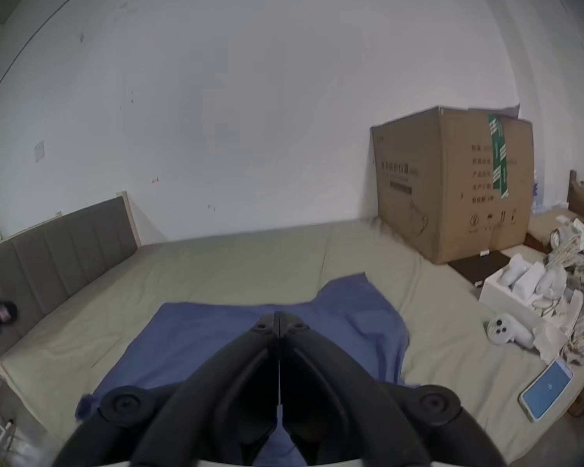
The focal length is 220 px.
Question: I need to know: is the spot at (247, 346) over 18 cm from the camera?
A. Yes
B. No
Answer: B

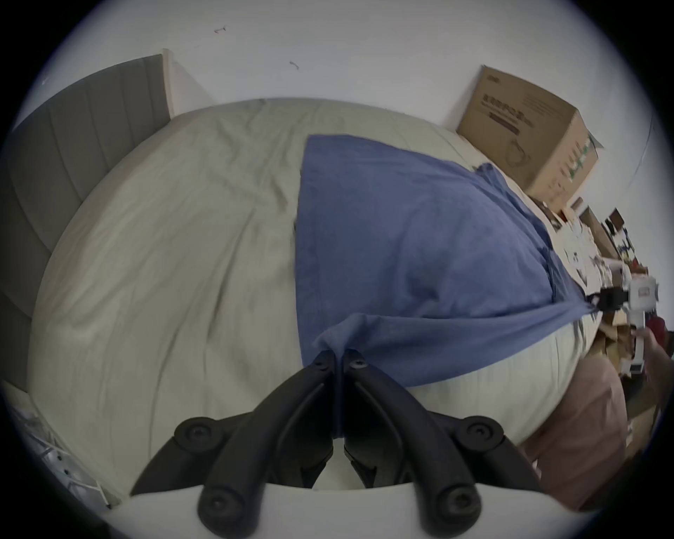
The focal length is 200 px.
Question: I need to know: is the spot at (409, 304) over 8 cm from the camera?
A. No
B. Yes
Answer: B

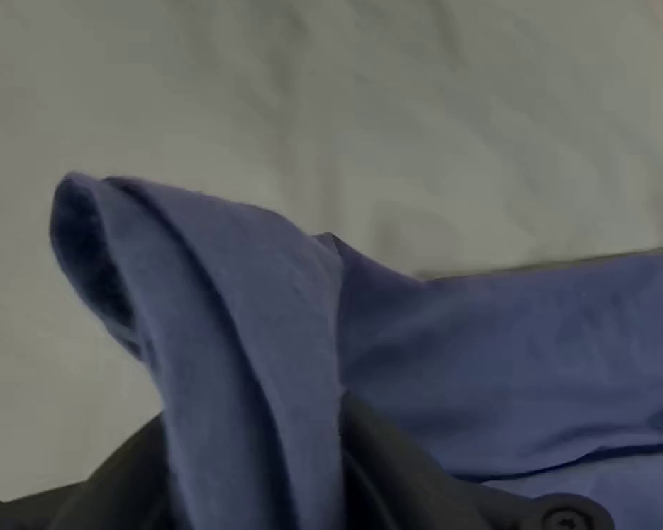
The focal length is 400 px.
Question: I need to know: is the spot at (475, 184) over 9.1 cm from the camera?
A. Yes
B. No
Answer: A

